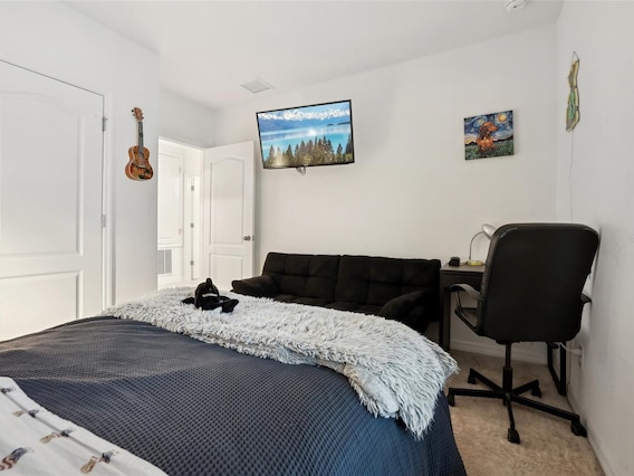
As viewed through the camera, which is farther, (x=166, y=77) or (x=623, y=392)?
(x=166, y=77)

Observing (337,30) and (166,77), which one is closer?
(337,30)

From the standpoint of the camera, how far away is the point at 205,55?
9.88 feet

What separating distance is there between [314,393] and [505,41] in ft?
10.6

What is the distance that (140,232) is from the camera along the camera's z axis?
9.36 feet

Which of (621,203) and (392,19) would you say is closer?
(621,203)

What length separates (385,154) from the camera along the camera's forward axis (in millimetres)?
3265

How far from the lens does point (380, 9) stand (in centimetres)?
241

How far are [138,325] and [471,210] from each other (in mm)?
2664

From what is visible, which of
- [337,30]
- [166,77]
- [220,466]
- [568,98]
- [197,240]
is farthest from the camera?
[197,240]

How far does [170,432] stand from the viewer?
632mm

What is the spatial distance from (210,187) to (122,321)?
3.00m

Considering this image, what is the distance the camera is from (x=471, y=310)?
2.16 meters

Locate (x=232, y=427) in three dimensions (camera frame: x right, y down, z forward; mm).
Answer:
(-171, 382, 663)

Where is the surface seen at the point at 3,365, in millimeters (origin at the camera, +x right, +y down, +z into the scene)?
(-898, 366, 927)

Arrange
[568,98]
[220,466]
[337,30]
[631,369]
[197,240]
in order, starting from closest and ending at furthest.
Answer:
[220,466], [631,369], [568,98], [337,30], [197,240]

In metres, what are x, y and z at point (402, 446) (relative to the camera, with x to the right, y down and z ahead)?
(0.23, 0.56, 0.89)

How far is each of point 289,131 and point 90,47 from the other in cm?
173

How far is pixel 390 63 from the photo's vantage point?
3.19 m

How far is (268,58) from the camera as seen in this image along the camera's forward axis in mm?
3073

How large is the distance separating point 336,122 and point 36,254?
2.58 m

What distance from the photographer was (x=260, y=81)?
11.5 feet

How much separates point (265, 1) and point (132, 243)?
2149 millimetres
